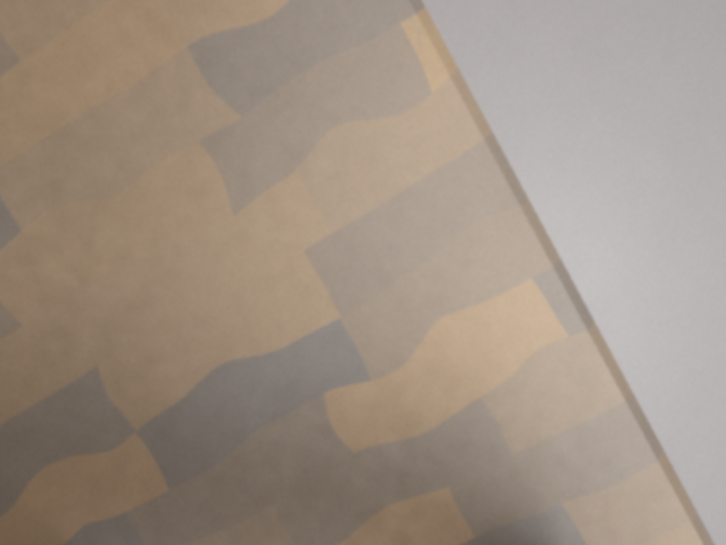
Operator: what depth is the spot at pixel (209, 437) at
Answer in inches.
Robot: I'd say 4.8 inches.
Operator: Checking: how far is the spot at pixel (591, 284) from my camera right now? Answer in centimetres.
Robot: I'd say 92.6 centimetres.
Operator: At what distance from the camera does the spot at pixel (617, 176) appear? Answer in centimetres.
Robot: That's 90.5 centimetres.
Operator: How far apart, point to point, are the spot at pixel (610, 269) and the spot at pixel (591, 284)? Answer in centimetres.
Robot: They're about 3.0 centimetres apart.
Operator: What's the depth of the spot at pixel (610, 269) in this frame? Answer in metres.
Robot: Roughly 0.922 metres.
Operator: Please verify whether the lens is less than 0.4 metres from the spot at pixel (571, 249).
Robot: No
